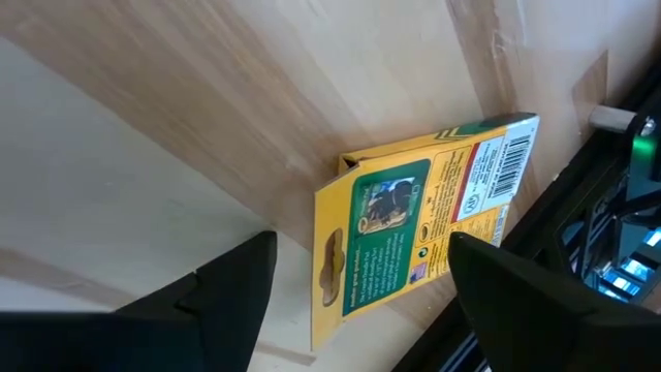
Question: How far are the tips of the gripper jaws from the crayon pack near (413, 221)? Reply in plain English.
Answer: The Euclidean distance from the gripper fingertips to the crayon pack near (413, 221) is 30 mm.

